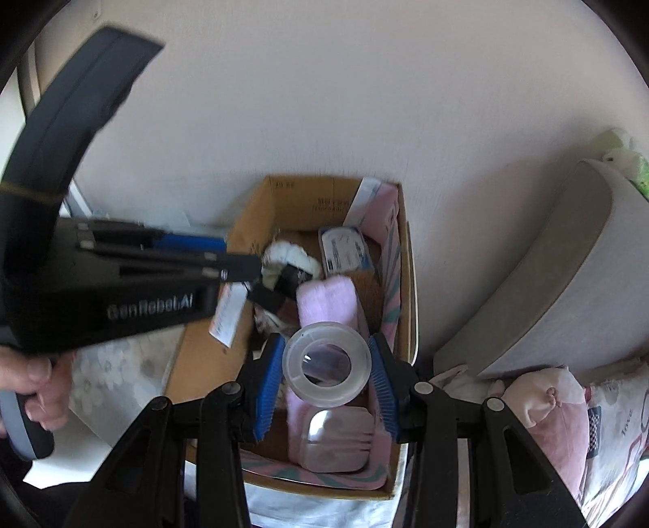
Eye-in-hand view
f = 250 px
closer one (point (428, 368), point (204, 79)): point (204, 79)
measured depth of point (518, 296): 0.27 metres
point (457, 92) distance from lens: 0.16 metres
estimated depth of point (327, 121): 0.21 metres
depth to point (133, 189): 0.29 metres
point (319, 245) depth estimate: 0.29 metres
